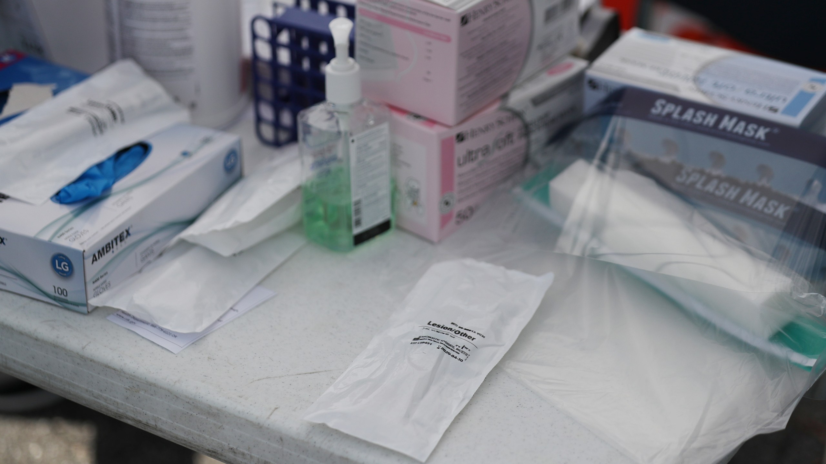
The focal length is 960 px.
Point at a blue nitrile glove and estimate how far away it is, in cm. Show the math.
Location: (103, 174)
Opposite edges: (55, 202), (149, 146)
Size in pixels = √((149 - 55)² + (202 - 146)²) = 109 px
Actual size ≈ 8.5 cm
Depth = focal length · actual size / size in pixels = 960 · 8.5 / 109 = 74.9 cm
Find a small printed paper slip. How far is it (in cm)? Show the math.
Location: (189, 338)
Opposite edges: (108, 319), (275, 294)
Size in pixels = √((275 - 108)² + (319 - 294)²) = 169 px
Actual size ≈ 12.2 cm
Depth = focal length · actual size / size in pixels = 960 · 12.2 / 169 = 69.3 cm
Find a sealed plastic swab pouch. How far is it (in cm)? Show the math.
Location: (431, 356)
Opposite edges: (347, 432), (520, 272)
Size in pixels = √((520 - 347)² + (432 - 272)²) = 236 px
Actual size ≈ 16.3 cm
Depth = focal length · actual size / size in pixels = 960 · 16.3 / 236 = 66.3 cm
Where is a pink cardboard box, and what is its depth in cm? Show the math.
Location: (476, 150)
Opposite edges: (397, 205), (586, 64)
Size in pixels = √((586 - 397)² + (205 - 64)²) = 236 px
Actual size ≈ 19.7 cm
Depth = focal length · actual size / size in pixels = 960 · 19.7 / 236 = 80.1 cm
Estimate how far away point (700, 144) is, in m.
0.781
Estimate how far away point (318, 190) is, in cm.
77.6
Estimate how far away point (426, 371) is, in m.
0.645
